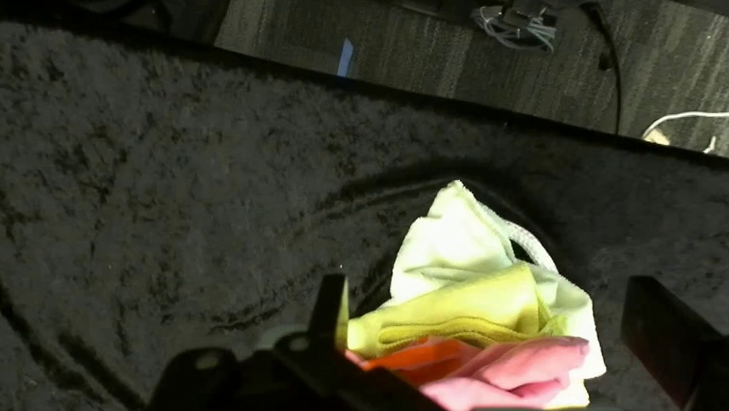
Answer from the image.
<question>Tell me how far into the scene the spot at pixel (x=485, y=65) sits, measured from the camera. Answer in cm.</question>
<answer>138.8</answer>
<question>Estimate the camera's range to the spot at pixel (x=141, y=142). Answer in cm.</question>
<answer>44.8</answer>
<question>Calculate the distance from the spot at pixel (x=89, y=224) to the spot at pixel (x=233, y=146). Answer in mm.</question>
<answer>153</answer>
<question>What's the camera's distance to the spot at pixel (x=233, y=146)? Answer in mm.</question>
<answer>439</answer>
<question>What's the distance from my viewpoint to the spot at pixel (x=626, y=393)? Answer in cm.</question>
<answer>44.6</answer>
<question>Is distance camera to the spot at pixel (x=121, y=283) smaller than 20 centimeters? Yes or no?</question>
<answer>No.</answer>
